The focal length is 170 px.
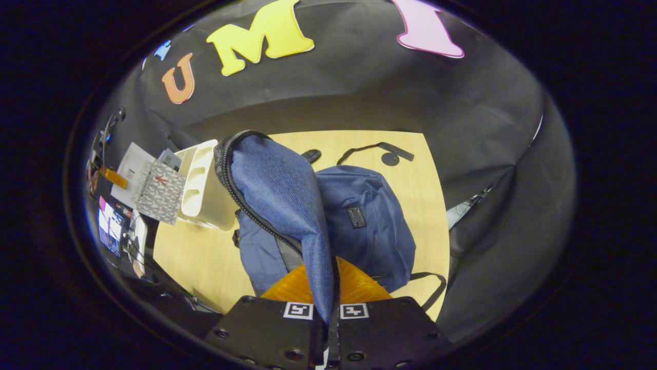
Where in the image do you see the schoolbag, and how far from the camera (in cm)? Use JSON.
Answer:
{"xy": [369, 226], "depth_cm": 34.5}

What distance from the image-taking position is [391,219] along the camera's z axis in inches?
13.50

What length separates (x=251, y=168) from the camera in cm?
11.0

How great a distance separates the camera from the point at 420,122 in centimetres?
44.6

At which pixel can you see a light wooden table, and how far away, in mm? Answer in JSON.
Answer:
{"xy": [205, 257], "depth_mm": 428}

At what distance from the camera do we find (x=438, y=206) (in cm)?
38.7

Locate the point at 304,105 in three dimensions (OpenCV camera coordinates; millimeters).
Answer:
(-65, -348, 463)

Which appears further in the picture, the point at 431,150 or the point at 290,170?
the point at 431,150

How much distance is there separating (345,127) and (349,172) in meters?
0.28

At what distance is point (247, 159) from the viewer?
11.3 cm

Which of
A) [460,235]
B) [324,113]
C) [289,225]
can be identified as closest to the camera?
[289,225]

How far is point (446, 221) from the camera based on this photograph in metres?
0.36

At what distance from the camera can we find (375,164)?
480 mm

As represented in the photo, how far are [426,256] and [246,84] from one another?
0.77 meters

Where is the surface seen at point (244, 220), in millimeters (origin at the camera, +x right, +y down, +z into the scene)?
(-205, 57, 396)

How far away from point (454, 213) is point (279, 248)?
118.9 cm

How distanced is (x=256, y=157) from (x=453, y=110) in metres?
0.58

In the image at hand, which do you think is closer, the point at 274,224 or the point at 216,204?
the point at 274,224

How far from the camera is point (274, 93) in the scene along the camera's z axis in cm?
42.0
